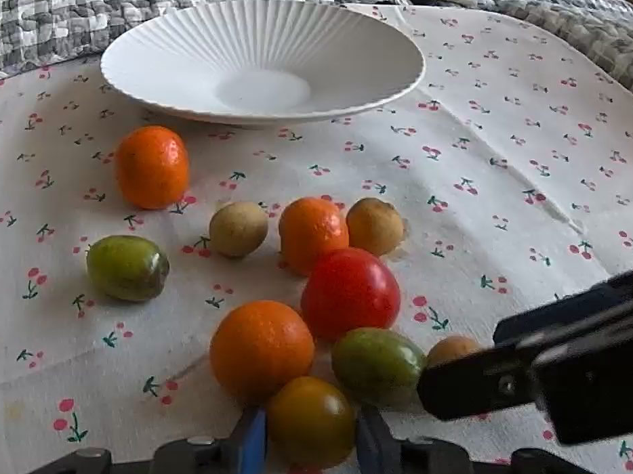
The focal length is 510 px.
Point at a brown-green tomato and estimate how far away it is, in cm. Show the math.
Location: (312, 420)
Edge pixels: (311, 376), (311, 470)
Span in the image = 470 - 376 = 94 px
Physical span ~ 3.1 cm
Distance = focal length * physical span / span in the image = 510 * 3.1 / 94 = 16.8 cm
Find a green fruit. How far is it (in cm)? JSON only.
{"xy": [377, 366], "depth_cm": 17.2}
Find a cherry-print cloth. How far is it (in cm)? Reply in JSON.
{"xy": [522, 224], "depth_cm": 26.1}
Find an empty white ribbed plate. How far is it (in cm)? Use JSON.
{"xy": [183, 41], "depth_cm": 34.1}
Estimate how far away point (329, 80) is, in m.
0.34
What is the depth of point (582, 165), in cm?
31.1
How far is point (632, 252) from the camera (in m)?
0.26
